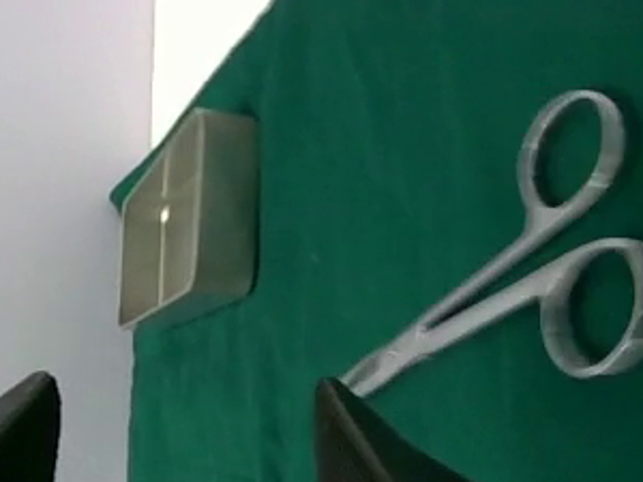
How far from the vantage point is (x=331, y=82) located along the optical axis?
31.7cm

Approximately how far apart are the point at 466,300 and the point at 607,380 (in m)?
0.05

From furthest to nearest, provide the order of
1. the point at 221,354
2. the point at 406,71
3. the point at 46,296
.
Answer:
the point at 46,296
the point at 221,354
the point at 406,71

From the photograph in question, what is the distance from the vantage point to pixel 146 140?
25.78 inches

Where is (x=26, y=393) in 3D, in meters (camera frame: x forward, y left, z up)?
(0.127, 0.046, -0.024)

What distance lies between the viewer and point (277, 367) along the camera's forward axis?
1.125 feet

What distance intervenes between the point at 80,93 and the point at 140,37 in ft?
0.23

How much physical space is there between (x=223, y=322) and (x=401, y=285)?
0.589ft

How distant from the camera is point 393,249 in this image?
0.26 metres

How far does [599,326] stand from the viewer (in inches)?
7.00

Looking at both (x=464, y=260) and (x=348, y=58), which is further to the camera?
(x=348, y=58)

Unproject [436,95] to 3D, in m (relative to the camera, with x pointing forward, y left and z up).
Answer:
(0.246, -0.032, 0.041)

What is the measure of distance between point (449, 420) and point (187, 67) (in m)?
0.38

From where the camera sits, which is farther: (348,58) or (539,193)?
(348,58)

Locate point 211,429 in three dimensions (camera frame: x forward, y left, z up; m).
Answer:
(0.424, 0.057, -0.097)

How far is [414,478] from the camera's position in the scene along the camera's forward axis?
0.317 ft

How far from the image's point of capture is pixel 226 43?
46.3 cm

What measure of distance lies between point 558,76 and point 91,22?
1.746ft

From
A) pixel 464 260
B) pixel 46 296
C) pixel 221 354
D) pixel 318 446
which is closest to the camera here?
pixel 318 446

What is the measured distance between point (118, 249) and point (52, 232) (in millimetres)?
52

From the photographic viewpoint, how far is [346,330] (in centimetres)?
28.8

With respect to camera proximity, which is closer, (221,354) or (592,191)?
(592,191)

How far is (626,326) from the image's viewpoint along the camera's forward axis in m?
0.17
